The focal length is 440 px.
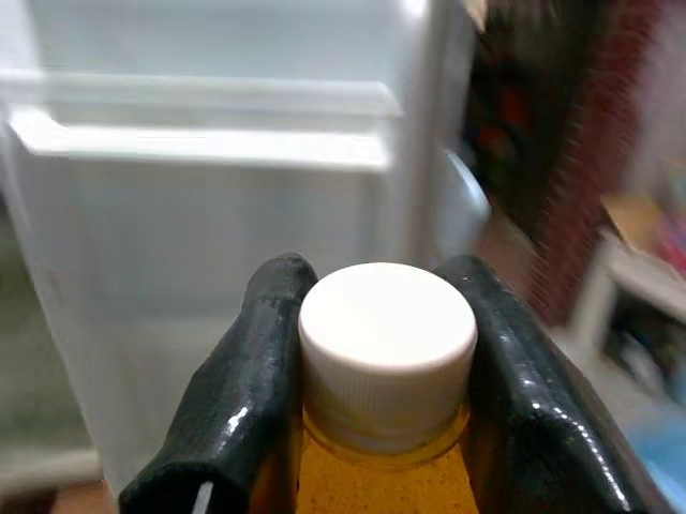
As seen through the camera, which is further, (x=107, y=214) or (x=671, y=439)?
(x=671, y=439)

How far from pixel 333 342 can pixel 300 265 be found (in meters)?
0.027

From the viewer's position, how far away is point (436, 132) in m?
0.354

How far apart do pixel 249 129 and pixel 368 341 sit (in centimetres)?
32.6

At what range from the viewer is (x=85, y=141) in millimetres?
360

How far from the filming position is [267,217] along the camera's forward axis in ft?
1.351

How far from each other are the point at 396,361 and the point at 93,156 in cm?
38.6

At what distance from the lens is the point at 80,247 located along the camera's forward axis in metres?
0.415

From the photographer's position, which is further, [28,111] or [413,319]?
[28,111]

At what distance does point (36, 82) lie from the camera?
0.342m

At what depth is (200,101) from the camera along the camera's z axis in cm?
34.6

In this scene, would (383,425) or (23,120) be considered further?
(23,120)

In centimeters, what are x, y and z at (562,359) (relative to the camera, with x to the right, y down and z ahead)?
(3.2, 1.6, 6.2)

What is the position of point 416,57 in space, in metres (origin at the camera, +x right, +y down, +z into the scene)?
(0.060, -0.155, 0.346)

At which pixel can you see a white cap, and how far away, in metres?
(387, 341), 0.064 metres

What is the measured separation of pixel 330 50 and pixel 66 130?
22.8 centimetres

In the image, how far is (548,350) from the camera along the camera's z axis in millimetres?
63

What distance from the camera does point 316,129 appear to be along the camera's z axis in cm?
35.8
